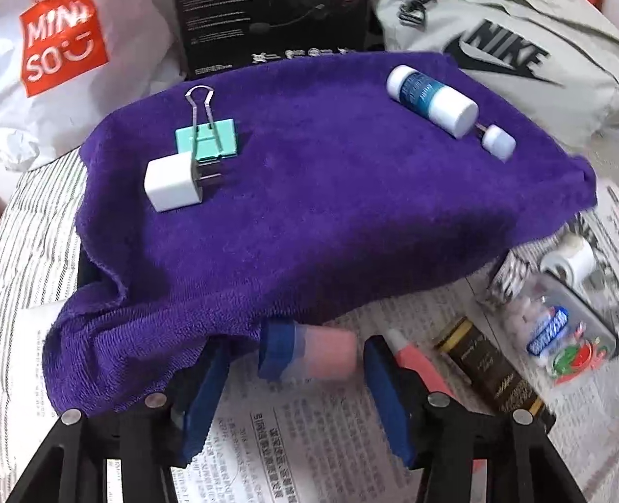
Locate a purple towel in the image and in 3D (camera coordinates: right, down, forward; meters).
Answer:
(326, 199), at (0.010, -0.030, 0.171)

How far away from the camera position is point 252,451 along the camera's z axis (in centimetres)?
10.2

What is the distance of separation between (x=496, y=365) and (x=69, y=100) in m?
0.36

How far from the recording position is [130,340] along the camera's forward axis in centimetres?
9.0

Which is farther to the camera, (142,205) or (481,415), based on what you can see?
(142,205)

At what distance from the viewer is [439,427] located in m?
0.06

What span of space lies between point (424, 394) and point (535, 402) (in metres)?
0.08

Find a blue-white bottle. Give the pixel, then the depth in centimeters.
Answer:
(431, 96), 20.3 centimeters

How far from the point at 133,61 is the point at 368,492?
35.2cm

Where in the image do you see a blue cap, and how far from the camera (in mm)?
[279,349], 96 mm

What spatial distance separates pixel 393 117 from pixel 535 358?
203 millimetres

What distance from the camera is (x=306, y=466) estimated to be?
0.10m

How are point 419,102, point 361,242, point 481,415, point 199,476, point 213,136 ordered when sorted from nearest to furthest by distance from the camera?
point 481,415, point 199,476, point 361,242, point 213,136, point 419,102

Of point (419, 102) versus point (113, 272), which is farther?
point (419, 102)

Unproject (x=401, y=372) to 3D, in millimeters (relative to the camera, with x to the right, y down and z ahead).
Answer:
(30, 38, 88)

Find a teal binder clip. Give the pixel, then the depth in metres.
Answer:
[208,140], 0.189 metres

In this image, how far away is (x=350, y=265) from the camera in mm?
111

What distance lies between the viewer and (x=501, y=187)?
0.599ft

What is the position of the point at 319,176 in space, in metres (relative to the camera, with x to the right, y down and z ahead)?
(0.007, -0.046, 0.182)

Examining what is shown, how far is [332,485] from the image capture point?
0.306 feet

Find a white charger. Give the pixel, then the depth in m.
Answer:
(171,185), 0.150 m

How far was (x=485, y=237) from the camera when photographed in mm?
133
